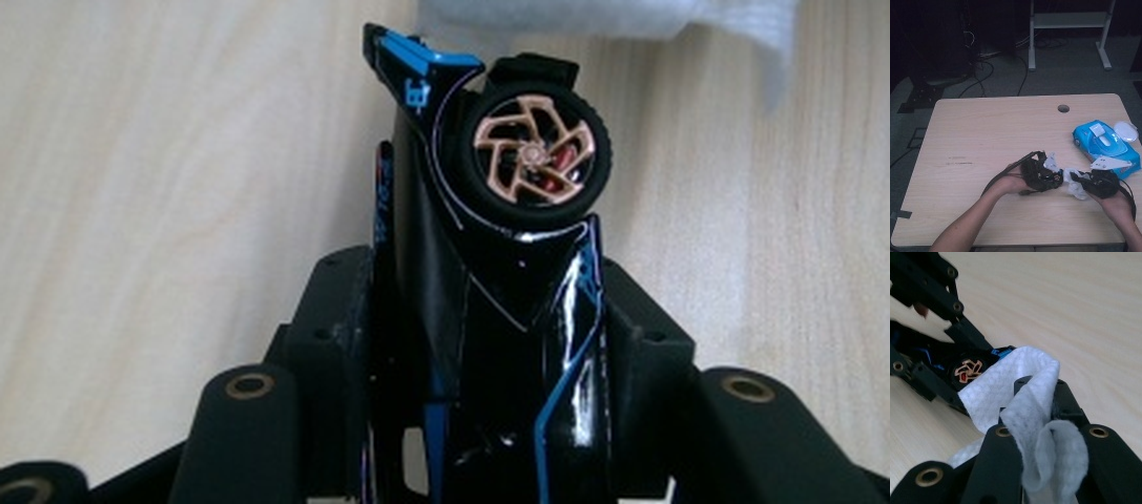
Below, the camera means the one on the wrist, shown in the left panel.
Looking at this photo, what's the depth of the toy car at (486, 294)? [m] 0.077 m from the camera.
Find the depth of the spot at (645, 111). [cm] Depth: 15.4 cm.
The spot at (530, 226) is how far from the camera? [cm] The camera is 7.4 cm from the spot at (530, 226).
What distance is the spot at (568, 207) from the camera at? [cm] 7.3 cm from the camera.
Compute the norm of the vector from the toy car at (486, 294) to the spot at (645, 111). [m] Close to 0.101 m.
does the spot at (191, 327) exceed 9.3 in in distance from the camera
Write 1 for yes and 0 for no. 0
